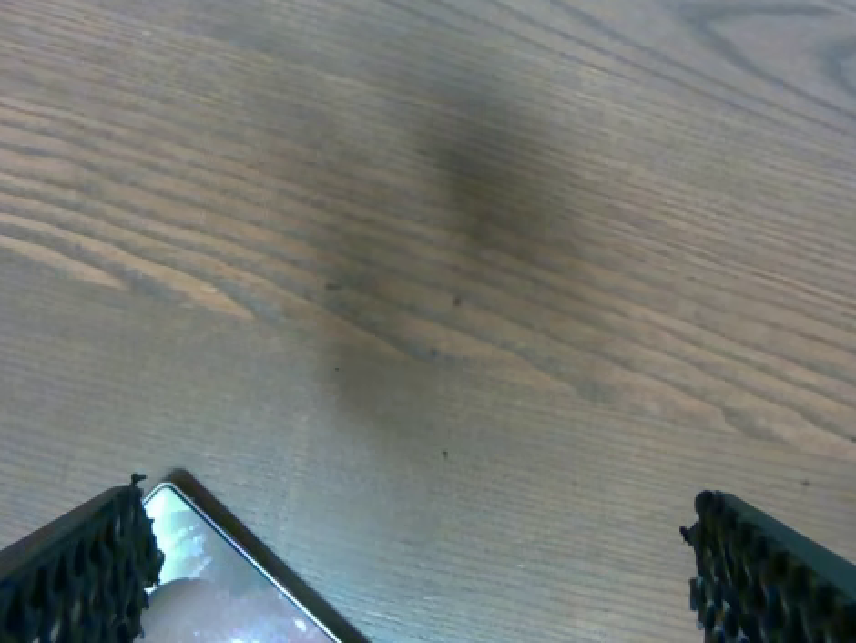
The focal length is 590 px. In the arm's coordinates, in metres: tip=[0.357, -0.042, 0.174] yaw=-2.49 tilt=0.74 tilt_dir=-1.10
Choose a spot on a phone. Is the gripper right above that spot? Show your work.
Phone: at (228, 596)
Where the gripper would land: (370, 496)
Gap right in the image: about -0.058 m
Gap up in the image: about -0.041 m
Image right, in the arm's axes = (cos(yaw), sin(yaw)) = (cos(-2.49), sin(-2.49)) = (-0.795, -0.606)
Image up, in the arm's axes = (-sin(yaw), cos(yaw)) = (0.606, -0.795)
Move = gap right * image right + gap up * image up = -0.058 * (-0.795, -0.606) + (-0.041) * (0.606, -0.795) = (0.021, 0.068) m
Target = tip + move = (0.357, -0.042) + (0.021, 0.068) = (0.378, 0.026) m
Distance to move = sqrt(0.021^2 + 0.068^2) = 0.071 m
Lined up (within 0.02 m)? 0.071 >= 0.02, so no
